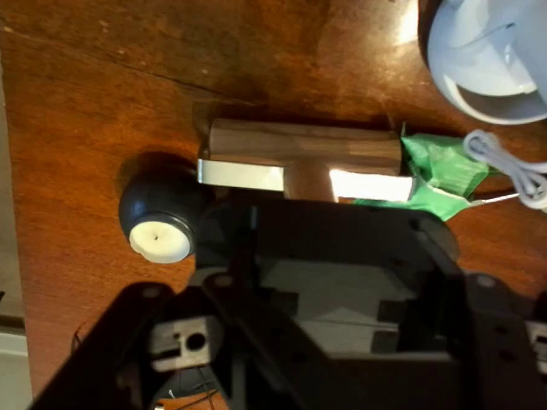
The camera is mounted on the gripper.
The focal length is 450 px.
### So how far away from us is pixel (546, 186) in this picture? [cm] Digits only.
16.6

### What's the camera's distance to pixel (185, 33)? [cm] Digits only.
25.5

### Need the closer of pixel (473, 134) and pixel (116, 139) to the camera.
pixel (473, 134)

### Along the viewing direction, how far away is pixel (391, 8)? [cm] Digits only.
24.5

